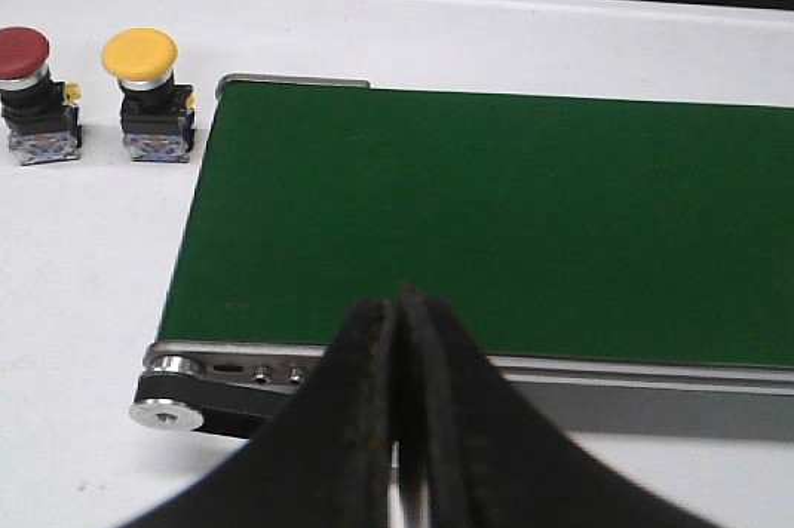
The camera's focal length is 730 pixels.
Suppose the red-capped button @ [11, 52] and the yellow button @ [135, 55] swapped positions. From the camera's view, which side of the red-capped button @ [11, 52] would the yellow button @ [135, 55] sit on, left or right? Left.
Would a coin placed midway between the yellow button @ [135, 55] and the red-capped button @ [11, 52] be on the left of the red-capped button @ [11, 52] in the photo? No.
